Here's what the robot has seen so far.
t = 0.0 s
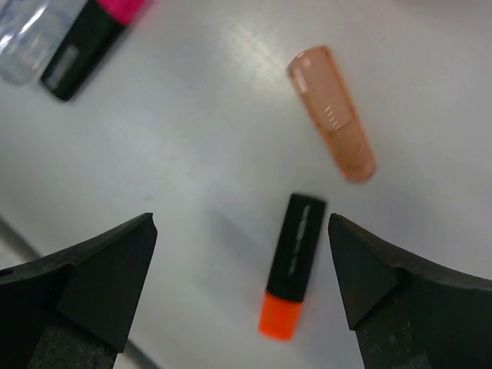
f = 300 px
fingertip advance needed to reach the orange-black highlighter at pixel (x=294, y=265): 0.6 cm
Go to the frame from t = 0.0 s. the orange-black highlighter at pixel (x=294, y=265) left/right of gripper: right
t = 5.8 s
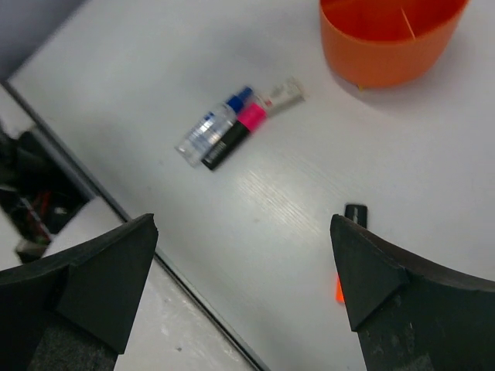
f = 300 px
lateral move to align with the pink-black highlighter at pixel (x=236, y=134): left: 1.9 cm
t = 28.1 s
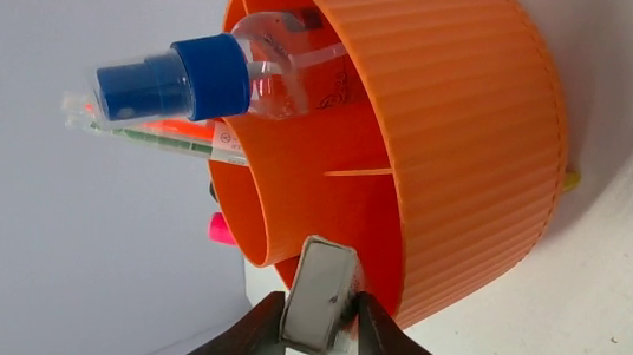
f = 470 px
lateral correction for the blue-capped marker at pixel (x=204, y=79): left
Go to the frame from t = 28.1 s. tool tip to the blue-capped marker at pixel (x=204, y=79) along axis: 3.2 cm
